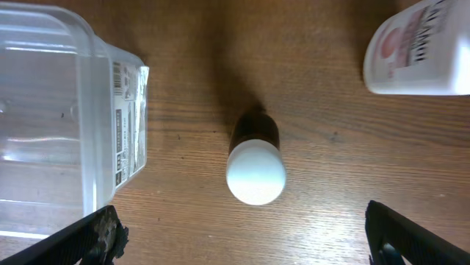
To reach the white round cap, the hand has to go right.
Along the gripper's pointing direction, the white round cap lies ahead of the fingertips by 2.2 cm.
